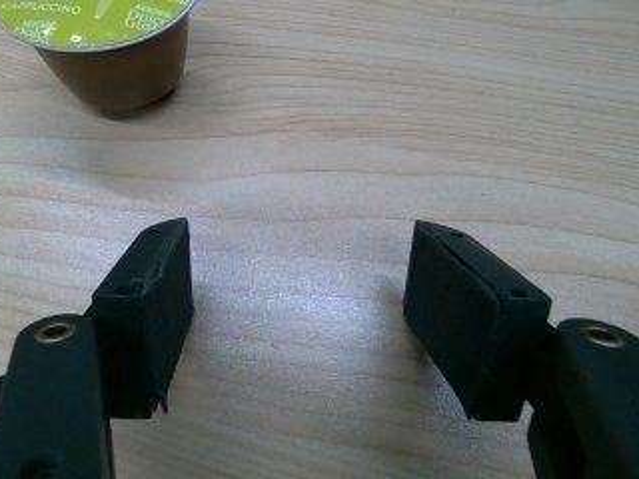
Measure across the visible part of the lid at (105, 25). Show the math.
True size ≈ 4.1 cm
Edge pixels: (4, 25), (172, 25)
Size in pixels = 172 - 4 = 168 px
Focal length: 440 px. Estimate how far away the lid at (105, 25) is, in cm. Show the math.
Depth = focal length · true size / size in pixels = 440 · 4.1 / 168 = 10.7 cm
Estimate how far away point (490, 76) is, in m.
0.150
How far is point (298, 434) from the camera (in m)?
0.094
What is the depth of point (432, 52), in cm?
15.6
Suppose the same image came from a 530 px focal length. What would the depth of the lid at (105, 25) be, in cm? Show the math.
Depth = focal length · true size / size in pixels = 530 · 4.1 / 168 = 12.9 cm
